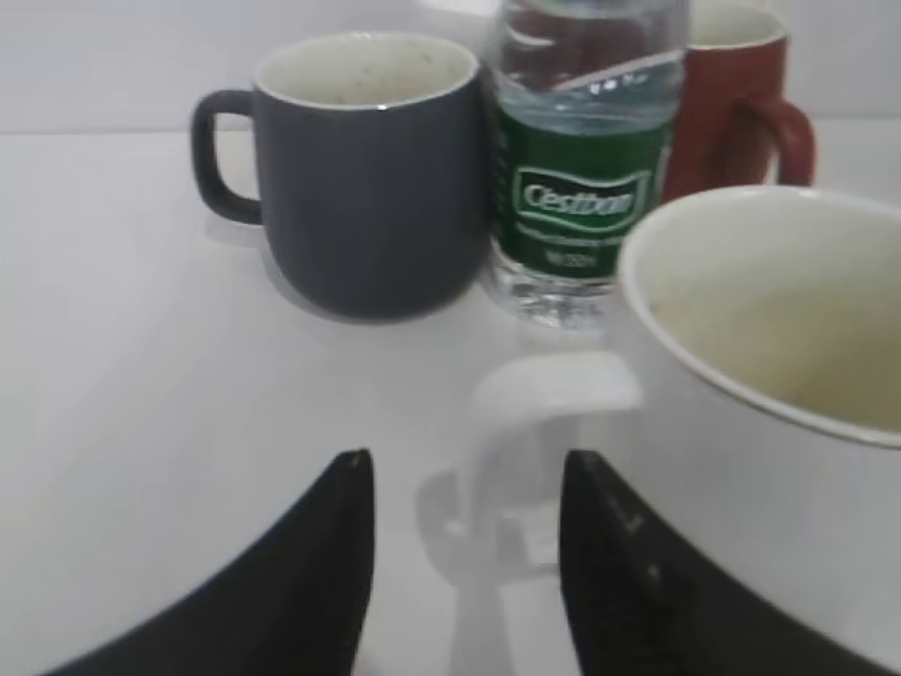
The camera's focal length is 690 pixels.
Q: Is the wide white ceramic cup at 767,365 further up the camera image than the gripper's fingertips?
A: yes
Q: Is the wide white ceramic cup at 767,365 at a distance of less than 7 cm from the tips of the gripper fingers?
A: no
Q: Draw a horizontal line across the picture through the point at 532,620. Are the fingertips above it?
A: yes
